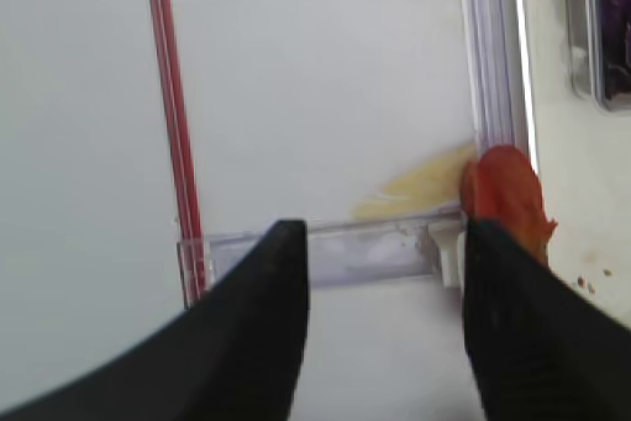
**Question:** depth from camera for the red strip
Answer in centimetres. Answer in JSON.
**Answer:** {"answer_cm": 32.7}

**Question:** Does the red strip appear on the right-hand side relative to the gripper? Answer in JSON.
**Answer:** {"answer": false}

